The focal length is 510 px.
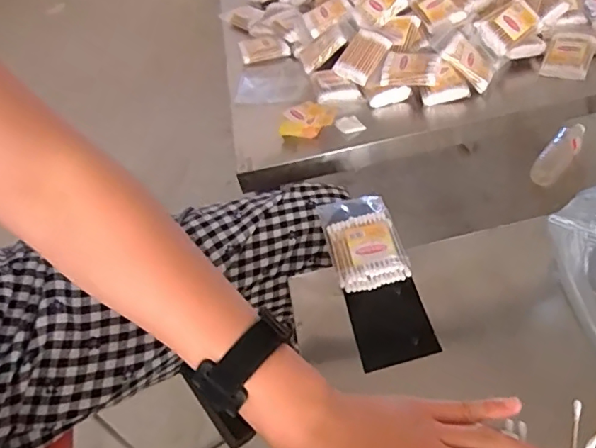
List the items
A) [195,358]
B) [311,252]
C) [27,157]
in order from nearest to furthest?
[27,157], [195,358], [311,252]

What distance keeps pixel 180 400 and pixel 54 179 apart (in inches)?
28.49

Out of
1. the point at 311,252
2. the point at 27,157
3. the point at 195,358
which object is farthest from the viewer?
the point at 311,252

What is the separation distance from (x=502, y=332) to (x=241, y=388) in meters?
0.217

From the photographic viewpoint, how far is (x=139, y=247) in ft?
1.035

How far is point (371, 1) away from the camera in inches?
28.47

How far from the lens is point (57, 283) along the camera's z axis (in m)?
0.440

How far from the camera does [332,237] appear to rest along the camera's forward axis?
0.471 m

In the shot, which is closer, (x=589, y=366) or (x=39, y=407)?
(x=589, y=366)

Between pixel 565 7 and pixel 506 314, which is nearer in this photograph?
pixel 506 314

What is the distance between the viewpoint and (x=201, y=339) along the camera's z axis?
316 mm

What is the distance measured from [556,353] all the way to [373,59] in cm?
46.2

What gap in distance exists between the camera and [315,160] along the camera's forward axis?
2.007 ft

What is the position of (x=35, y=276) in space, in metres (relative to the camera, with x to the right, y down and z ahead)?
(-0.208, 0.043, 0.442)

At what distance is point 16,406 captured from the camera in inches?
16.19

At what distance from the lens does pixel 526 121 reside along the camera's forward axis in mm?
1252

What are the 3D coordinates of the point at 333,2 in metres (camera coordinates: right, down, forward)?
(0.056, -0.328, 0.773)

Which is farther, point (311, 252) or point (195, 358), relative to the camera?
point (311, 252)

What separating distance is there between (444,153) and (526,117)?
0.735 feet

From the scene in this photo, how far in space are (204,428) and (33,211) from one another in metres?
0.693

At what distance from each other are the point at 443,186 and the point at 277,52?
593 millimetres

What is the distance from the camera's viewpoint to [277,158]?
615 millimetres

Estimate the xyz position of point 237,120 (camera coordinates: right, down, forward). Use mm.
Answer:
(-77, -137, 703)
